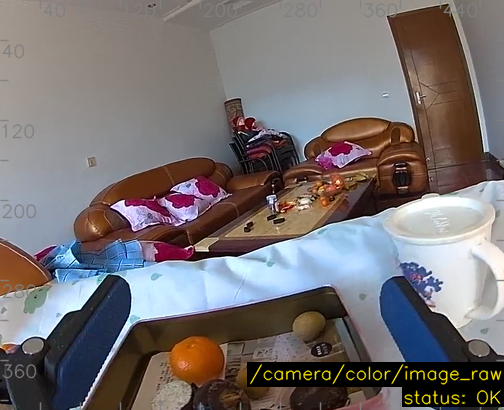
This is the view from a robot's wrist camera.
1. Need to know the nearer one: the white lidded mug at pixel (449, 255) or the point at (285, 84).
It looks like the white lidded mug at pixel (449, 255) is nearer.
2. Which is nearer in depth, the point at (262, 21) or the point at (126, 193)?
The point at (126, 193) sits closer.
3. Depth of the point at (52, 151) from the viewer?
It's 2.40 metres away.
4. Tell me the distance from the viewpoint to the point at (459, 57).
It's roughly 3.18 metres from the lens.
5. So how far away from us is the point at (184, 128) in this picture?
Maybe 3.89 metres.
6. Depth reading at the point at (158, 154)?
Estimated at 3.50 metres.
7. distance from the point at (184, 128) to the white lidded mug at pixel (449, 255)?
Somewhere around 3.94 metres.
